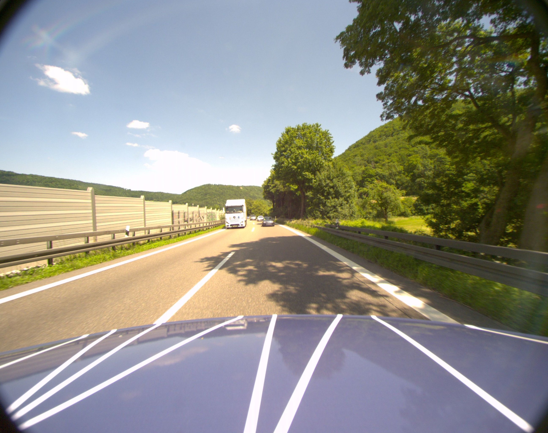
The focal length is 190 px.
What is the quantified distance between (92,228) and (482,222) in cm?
1707

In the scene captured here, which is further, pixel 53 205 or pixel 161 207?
pixel 161 207

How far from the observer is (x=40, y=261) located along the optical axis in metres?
5.91

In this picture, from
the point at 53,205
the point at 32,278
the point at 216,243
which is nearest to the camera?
the point at 32,278

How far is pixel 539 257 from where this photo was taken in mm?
4083

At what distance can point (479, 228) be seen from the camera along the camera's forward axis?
634 centimetres

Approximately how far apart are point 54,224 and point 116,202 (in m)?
3.45

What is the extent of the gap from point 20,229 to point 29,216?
1.74 feet

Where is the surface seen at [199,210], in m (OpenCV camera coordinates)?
(-10.05, -1.08, 25.48)

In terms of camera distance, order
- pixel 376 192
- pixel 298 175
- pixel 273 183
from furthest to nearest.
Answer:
pixel 273 183, pixel 376 192, pixel 298 175

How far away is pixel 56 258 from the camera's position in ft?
20.9

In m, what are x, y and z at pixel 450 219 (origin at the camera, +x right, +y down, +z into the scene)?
(6.20, 0.02, 6.80)

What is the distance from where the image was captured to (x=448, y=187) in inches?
295

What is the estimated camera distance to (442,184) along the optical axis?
7.48 meters

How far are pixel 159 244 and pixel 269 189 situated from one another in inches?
1868

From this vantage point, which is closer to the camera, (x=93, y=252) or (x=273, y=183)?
(x=93, y=252)

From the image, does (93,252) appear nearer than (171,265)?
No

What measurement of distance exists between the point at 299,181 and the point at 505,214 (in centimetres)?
2528

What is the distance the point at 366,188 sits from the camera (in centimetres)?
4050

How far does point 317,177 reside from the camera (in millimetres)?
27711

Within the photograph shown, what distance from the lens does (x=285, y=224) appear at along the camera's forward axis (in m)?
30.4

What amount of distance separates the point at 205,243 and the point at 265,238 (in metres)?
4.04

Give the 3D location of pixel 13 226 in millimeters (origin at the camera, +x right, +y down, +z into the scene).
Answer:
(-9069, 288, 6660)
